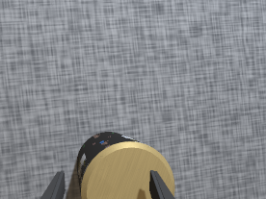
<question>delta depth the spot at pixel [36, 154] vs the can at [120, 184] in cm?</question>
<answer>approx. 8.6 cm</answer>
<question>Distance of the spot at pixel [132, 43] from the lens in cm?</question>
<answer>approx. 30.2 cm</answer>
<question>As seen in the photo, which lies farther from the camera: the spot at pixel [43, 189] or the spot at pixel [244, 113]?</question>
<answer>the spot at pixel [244, 113]</answer>
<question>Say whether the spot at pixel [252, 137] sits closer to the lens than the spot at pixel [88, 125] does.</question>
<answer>nope</answer>
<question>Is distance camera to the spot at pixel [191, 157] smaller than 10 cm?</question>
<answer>nope</answer>
